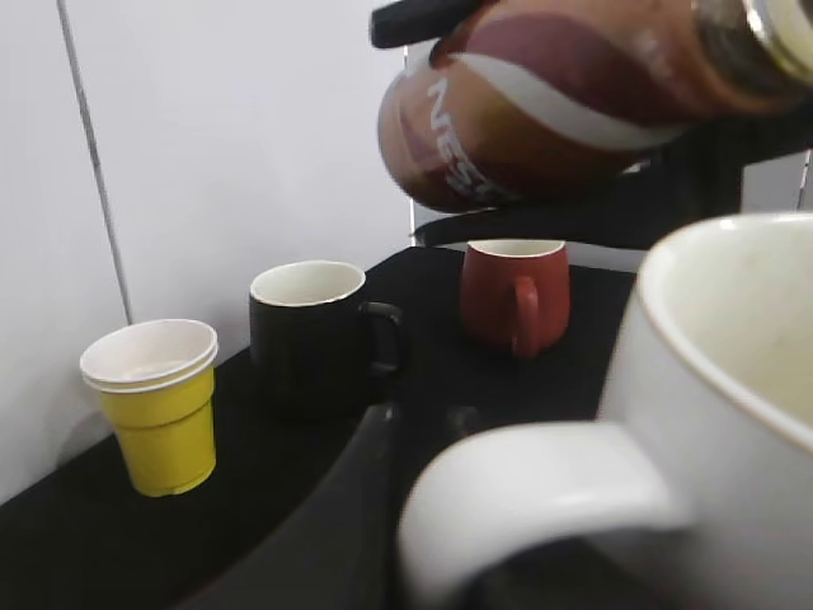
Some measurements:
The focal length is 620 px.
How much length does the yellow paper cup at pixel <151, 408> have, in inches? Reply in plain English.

Along its longest axis, the yellow paper cup at pixel <151, 408> measures 4.1 in.

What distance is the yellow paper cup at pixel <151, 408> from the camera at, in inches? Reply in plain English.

The yellow paper cup at pixel <151, 408> has a depth from the camera of 13.4 in.

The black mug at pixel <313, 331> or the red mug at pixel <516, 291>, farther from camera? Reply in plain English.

Measured from the camera, the farther of the black mug at pixel <313, 331> and the red mug at pixel <516, 291> is the red mug.

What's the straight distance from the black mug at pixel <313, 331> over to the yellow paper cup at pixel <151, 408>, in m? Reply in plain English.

The 3D distance between the black mug at pixel <313, 331> and the yellow paper cup at pixel <151, 408> comes to 0.111 m.

